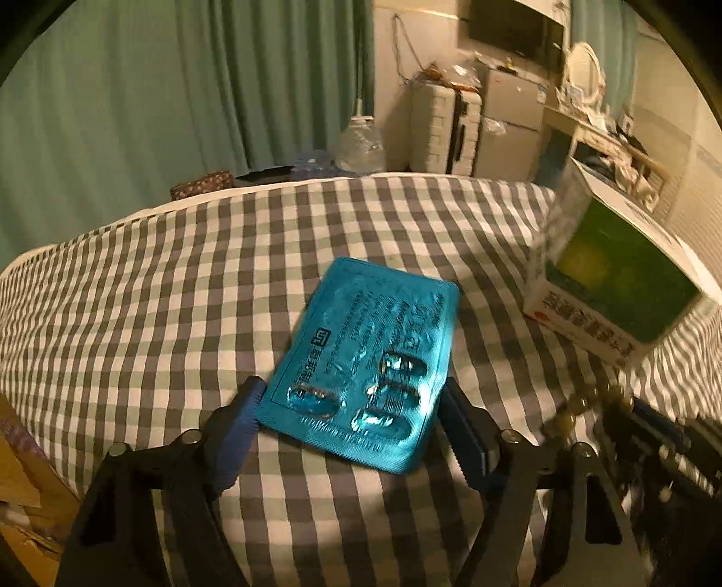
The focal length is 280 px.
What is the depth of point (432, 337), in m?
0.113
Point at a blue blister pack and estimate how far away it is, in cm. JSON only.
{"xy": [359, 379], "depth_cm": 10.6}
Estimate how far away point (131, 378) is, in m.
0.109
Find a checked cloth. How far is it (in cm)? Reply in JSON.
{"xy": [134, 327], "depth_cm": 12.8}
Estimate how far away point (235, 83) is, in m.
1.115
